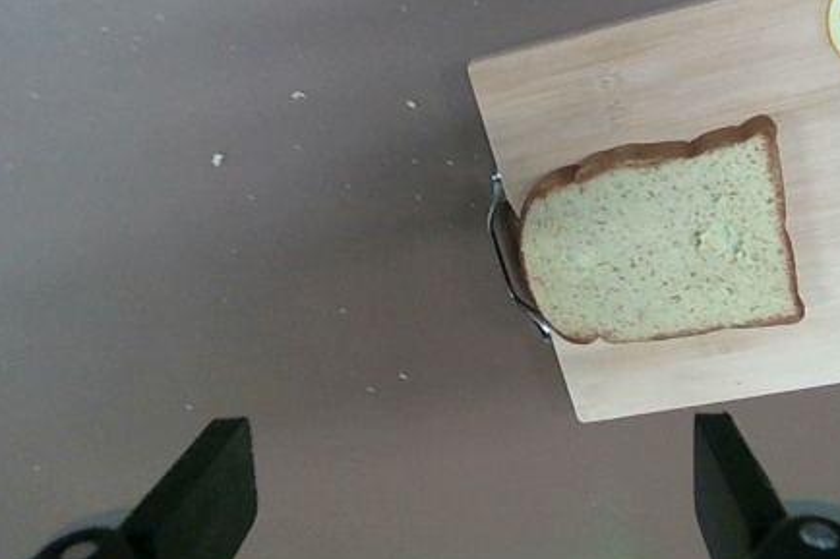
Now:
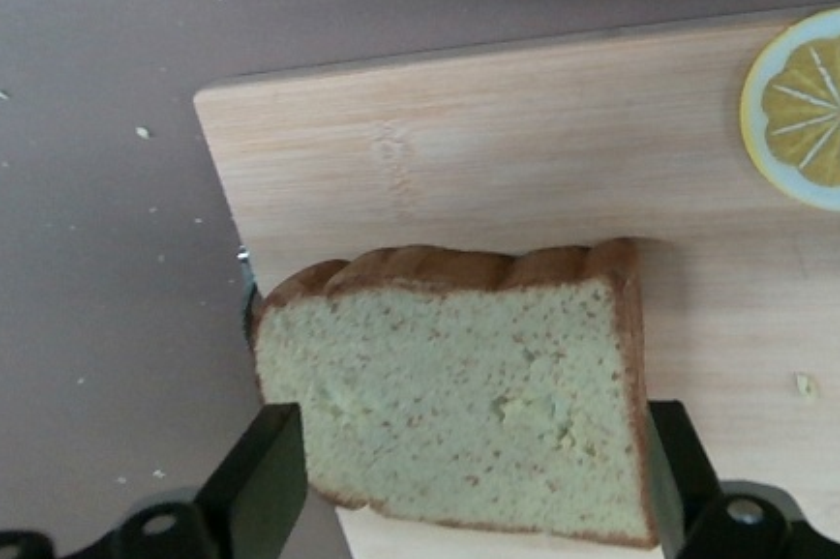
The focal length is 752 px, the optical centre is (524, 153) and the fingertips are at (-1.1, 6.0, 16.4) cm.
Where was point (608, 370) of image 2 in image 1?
[765, 197]
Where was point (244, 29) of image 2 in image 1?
[494, 21]
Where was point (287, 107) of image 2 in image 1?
[536, 64]
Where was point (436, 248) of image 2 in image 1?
[639, 144]
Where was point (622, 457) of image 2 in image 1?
[776, 258]
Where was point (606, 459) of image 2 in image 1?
[766, 261]
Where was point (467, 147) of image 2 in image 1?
[659, 72]
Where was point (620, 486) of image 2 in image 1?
[775, 279]
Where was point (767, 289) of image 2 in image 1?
out of view
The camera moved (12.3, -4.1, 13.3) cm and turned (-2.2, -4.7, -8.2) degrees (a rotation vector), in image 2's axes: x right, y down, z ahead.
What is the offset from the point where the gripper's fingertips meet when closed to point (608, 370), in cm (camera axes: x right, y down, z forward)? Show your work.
Same point in image 1: (765, 197)
Lens distortion: small
With the camera's turn undone = (765, 197) rotated by (2.2, 4.7, 8.2) degrees = (827, 208)
Disparity in x = 827 - 608 = 219 px
Pixels from centre = 827 - 524 = 303 px
Depth = (focal length * move right - pixels from centre * move ahead) / disparity = (752 * 12.3 - 303 * 13.3) / 219 = (9249.6 - 4029.9) / 219 = 5219.7 / 219 = 23.8 cm
Right of the camera = (x - centre x) * depth / focal length = (608 - 524) * 23.8 / 752 = 2.7 cm
Down from the camera = (y - centre y) * depth / focal length = (370 - 153) * 23.8 / 752 = 6.9 cm
From the fingertips = (right, down, depth) - fingertips = (2.7, 6.9, 23.8) - (-1.1, 6.0, 16.4) = (3.8, 0.9, 7.4) cm
Between the fingers? no
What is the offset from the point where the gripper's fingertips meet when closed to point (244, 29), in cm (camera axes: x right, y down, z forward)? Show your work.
Same point in image 1: (494, 21)
Lens distortion: small
With the camera's turn undone = (494, 21) rotated by (2.2, 4.7, 8.2) degrees = (577, -8)
Disparity in x = 577 - 244 = 333 px
Pixels from centre = 577 - 524 = 53 px
Depth = (focal length * move right - pixels from centre * move ahead) / disparity = (752 * 12.3 - 53 * 13.3) / 333 = (9249.6 - 704.9) / 333 = 8544.7 / 333 = 25.7 cm
Right of the camera = (x - centre x) * depth / focal length = (244 - 524) * 25.7 / 752 = -9.6 cm
Down from the camera = (y - centre y) * depth / focal length = (29 - 153) * 25.7 / 752 = -4.2 cm
From the fingertips = (right, down, depth) - fingertips = (-9.6, -4.2, 25.7) - (-1.1, 6.0, 16.4) = (-8.5, -10.2, 9.3) cm
Between the fingers? no
